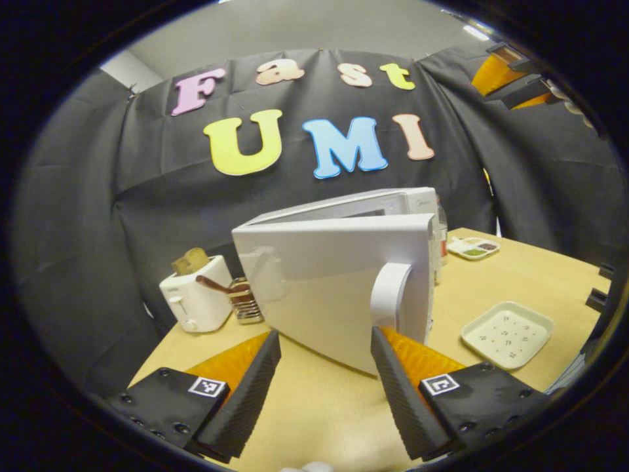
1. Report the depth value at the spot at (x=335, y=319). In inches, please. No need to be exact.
roughly 9in
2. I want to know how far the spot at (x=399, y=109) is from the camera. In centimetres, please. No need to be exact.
roughly 89cm
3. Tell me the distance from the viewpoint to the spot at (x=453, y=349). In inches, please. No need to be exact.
roughly 9in
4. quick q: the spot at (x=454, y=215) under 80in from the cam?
yep
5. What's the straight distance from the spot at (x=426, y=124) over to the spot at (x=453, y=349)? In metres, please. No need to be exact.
roughly 1.23m
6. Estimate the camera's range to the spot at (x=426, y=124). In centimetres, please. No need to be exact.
roughly 91cm
